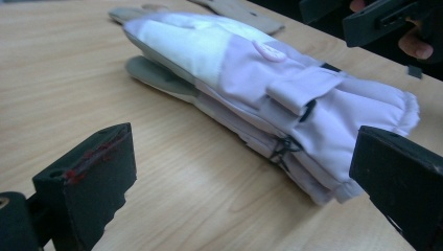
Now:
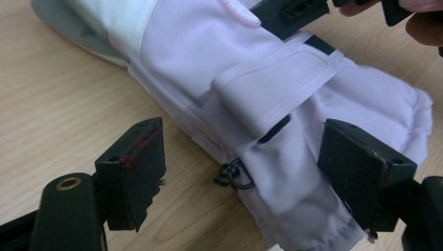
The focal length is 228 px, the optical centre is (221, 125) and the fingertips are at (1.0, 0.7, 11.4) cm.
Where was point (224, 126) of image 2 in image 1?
[275, 115]
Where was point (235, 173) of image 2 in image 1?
[288, 143]
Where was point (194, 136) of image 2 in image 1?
[251, 137]
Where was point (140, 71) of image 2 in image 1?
[213, 97]
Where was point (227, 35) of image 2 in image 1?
[265, 68]
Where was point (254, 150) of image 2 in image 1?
[296, 127]
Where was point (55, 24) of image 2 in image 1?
[144, 77]
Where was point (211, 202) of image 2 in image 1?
[265, 187]
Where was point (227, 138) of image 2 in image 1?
[278, 123]
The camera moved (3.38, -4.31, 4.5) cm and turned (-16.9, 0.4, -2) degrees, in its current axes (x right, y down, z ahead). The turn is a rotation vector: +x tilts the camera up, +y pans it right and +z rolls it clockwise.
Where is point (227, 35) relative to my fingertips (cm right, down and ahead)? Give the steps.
In image 1: (265, 68)
Lens distortion: small
Without the rotation = (265, 68) rotated by (16.9, -0.4, 2) degrees = (272, -10)
Disparity in x = 272 - 227 = 45 px
Pixels from centre = 272 - 221 = 51 px
Depth = (focal length * move right - pixels from centre * move ahead) / disparity = (228 * 3.38 - 51 * 4.5) / 45 = (770.64 - 229.5) / 45 = 541.14 / 45 = 12.0 cm
Right of the camera = (x - centre x) * depth / focal length = (227 - 221) * 12.0 / 228 = 0.3 cm
Down from the camera = (y - centre y) * depth / focal length = (35 - 125) * 12.0 / 228 = -4.7 cm
From the fingertips = (right, down, depth) - fingertips = (0.3, -4.7, 12.0) - (1.0, 0.7, 11.4) = (-0.7, -5.4, 0.6) cm
Would closing now pinch that exact spot? no
